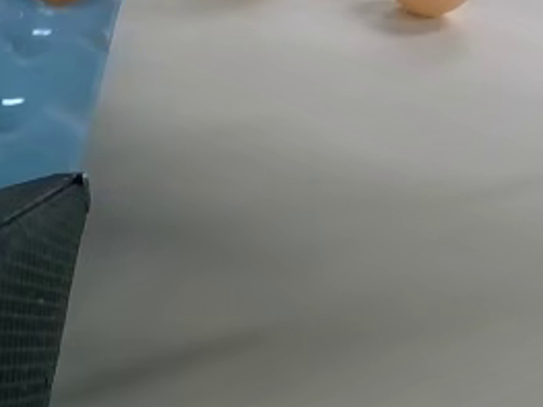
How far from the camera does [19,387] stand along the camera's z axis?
0.265 feet

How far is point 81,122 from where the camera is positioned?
0.758 ft

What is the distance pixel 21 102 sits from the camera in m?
0.231

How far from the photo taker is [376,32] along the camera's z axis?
1.419 ft
